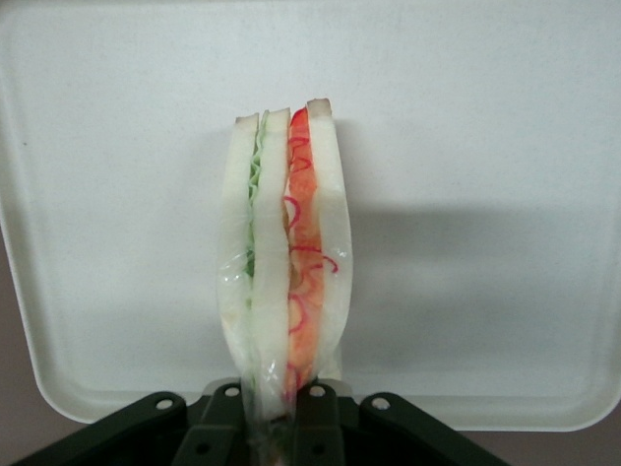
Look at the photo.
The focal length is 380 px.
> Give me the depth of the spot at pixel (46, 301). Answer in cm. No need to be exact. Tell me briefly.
It's roughly 25 centimetres from the lens.
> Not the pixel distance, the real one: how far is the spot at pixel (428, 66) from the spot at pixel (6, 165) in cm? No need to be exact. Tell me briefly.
25 centimetres
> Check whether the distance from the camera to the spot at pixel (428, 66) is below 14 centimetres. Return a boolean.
False
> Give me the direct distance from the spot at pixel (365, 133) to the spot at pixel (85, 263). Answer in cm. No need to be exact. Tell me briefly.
Somewhere around 19 centimetres.
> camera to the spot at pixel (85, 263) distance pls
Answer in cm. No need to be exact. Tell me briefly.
It's about 24 centimetres away.
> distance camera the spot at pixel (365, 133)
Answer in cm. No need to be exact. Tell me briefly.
It's 21 centimetres away.
